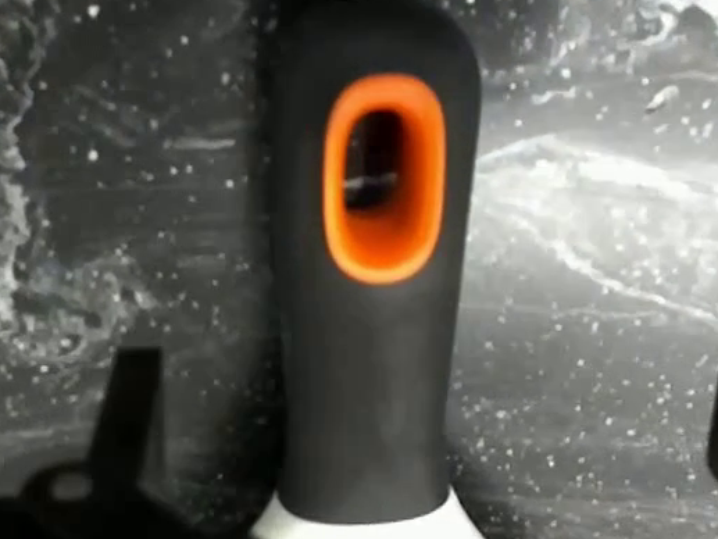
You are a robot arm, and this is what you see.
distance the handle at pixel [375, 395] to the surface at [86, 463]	3.5 inches
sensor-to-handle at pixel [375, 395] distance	7.8 inches
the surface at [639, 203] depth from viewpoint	8.8 inches
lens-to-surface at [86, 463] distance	4.6 inches
